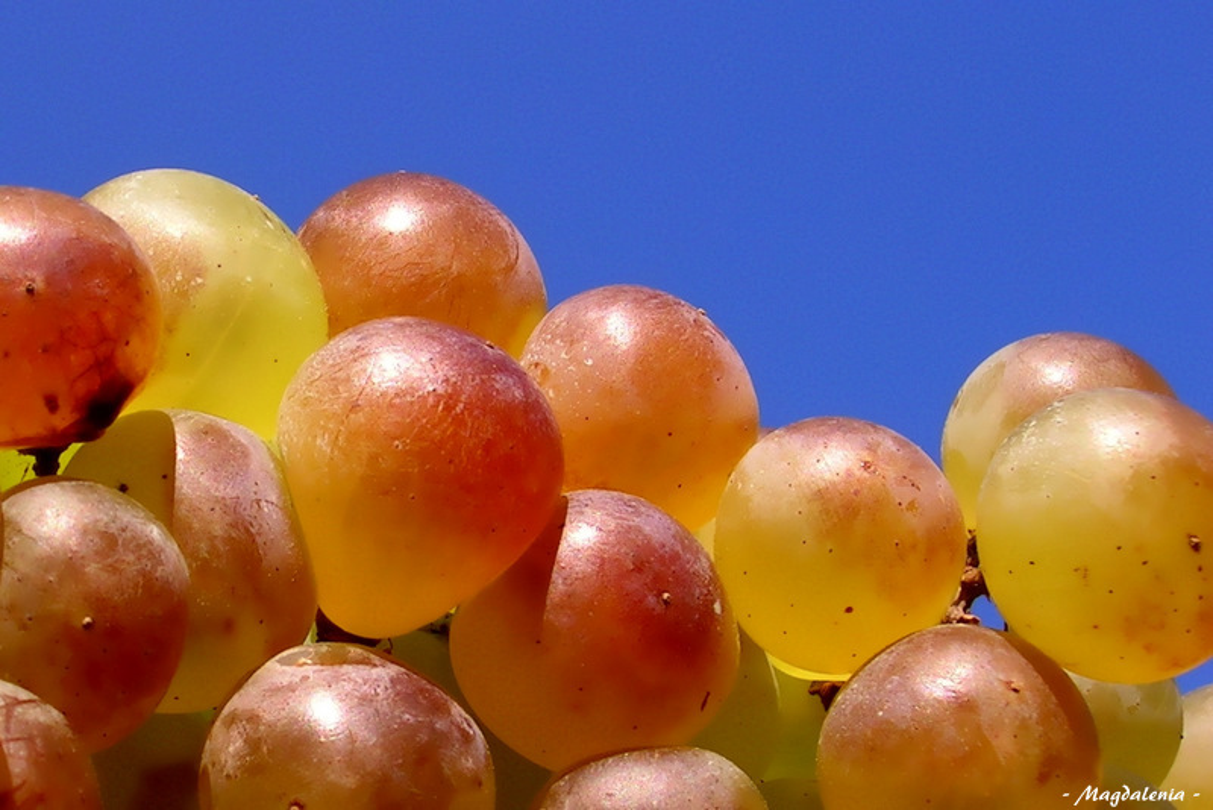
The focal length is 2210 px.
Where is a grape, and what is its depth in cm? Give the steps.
Pixel: (416, 469)
Opposite edges: (388, 636), (434, 323)
Size in pixels = sqrt((434 - 388)^2 + (636 - 323)^2) = 316 px
Physical size ≈ 1.8 cm
Distance from the camera = focal length * physical size / size in pixels = 2210 * 1.8 / 316 = 12.6 cm
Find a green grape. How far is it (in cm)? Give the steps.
Pixel: (216, 540)
Opposite edges: (167, 413), (261, 662)
Size in pixels = sqrt((261 - 167)^2 + (662 - 413)^2) = 266 px
Physical size ≈ 1.5 cm
Distance from the camera = focal length * physical size / size in pixels = 2210 * 1.5 / 266 = 12.5 cm
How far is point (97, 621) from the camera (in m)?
0.12
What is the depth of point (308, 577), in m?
0.13
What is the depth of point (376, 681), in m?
0.12
